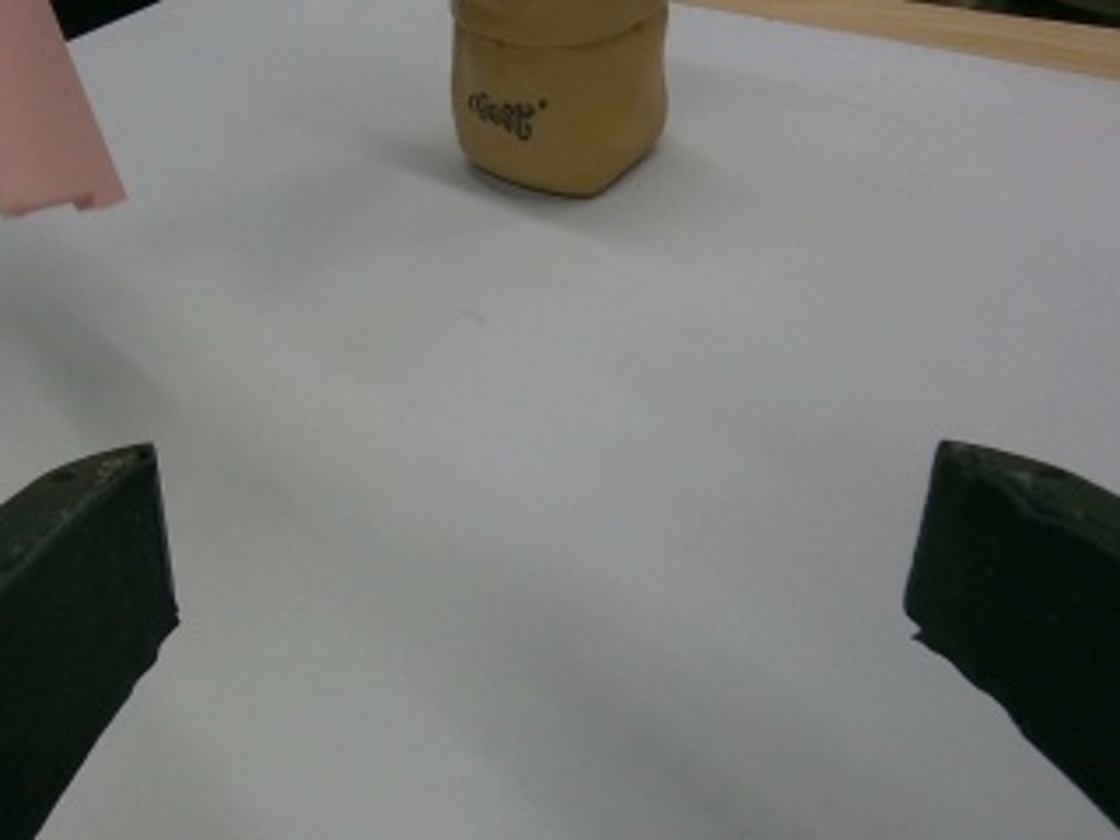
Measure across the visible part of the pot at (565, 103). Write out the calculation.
Real span ≈ 8.0 cm
Opposite edges: (453, 99), (666, 99)
Span in pixels = 666 − 453 = 213 px
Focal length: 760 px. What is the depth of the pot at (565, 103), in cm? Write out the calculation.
Depth = focal length × real span ÷ span in pixels = 760 × 8.0 ÷ 213 = 28.5 cm
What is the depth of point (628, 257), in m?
0.262
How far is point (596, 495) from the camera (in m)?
0.198
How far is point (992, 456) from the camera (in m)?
0.082
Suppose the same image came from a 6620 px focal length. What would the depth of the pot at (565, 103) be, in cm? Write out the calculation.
Depth = focal length × real span ÷ span in pixels = 6620 × 8.0 ÷ 213 = 248.6 cm
